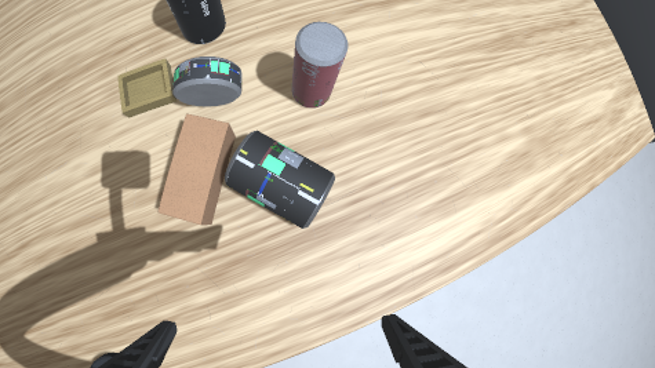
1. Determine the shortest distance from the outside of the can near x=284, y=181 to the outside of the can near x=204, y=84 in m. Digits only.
0.05
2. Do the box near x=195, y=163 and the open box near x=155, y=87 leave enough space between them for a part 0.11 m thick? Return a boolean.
false
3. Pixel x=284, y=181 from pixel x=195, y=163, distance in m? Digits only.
0.10
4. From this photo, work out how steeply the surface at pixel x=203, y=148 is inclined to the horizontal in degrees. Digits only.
0
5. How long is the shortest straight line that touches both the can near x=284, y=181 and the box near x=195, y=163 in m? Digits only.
0.01
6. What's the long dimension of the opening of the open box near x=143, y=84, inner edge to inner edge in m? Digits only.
0.06
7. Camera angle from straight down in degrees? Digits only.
10
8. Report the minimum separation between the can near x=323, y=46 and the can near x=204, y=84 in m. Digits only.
0.06
